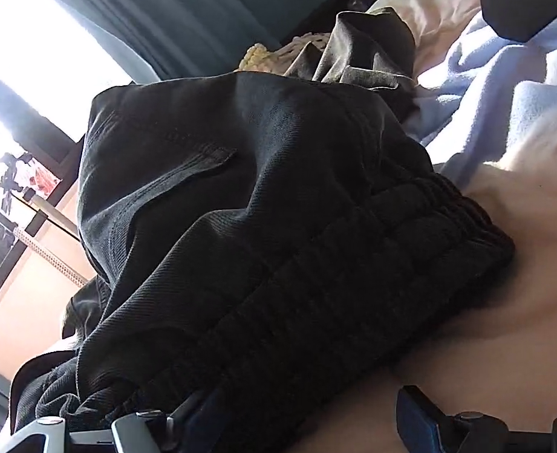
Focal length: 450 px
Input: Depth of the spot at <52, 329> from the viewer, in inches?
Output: 61.8 inches
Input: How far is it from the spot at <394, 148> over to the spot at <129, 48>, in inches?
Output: 61.4 inches
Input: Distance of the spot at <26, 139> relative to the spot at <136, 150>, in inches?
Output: 67.9 inches
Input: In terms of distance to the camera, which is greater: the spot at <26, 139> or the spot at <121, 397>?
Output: the spot at <26, 139>
